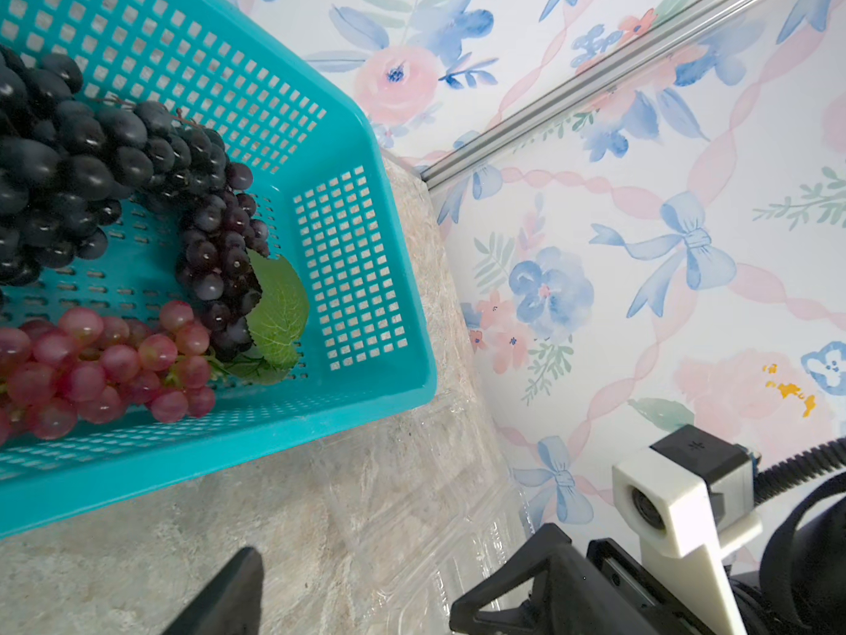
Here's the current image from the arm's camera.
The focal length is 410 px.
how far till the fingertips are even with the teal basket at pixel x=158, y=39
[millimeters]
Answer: 238 mm
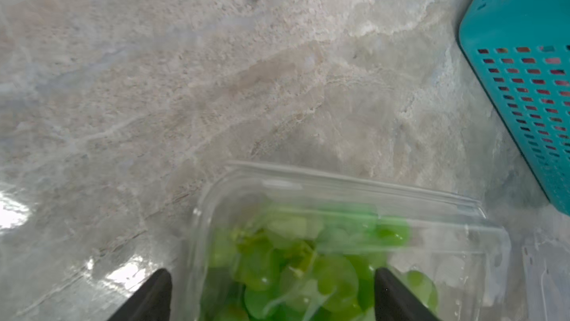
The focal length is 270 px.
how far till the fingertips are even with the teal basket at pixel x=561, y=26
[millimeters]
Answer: 104 mm
